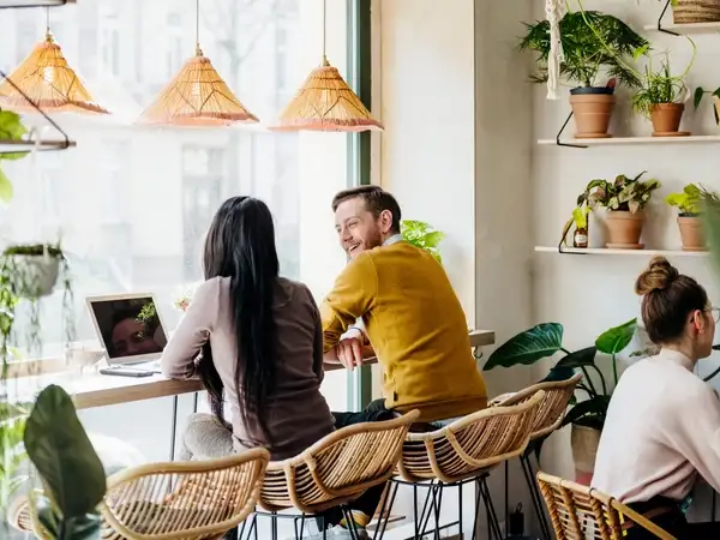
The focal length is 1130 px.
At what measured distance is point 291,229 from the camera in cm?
431

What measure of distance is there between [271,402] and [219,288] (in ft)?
1.08

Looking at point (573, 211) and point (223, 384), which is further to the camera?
point (573, 211)

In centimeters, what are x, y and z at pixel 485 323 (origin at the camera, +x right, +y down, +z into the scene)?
(49, 21, 446)

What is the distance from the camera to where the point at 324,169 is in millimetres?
4416

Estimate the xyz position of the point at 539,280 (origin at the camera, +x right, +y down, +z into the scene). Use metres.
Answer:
(0.75, 0.04, 4.72)

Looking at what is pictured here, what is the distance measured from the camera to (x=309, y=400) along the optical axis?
10.0 ft

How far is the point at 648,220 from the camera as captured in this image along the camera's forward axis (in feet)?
14.5

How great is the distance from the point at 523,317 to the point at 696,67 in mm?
1206

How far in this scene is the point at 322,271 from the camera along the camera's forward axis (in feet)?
14.6

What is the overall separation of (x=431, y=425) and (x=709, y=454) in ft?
3.19

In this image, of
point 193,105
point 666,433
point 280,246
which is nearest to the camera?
point 666,433

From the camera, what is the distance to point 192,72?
3.45 metres

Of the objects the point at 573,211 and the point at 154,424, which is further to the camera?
the point at 573,211

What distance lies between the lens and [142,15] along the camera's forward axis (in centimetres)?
369

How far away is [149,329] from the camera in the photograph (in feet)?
11.4

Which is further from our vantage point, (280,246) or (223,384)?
(280,246)

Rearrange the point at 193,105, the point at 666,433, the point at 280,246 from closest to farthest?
the point at 666,433 → the point at 193,105 → the point at 280,246

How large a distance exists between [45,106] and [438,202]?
1.83 metres

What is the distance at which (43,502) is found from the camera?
149 cm

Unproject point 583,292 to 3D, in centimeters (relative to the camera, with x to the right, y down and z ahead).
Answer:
(91, 9, 460)

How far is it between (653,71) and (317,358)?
1992 mm

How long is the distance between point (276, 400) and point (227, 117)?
93cm
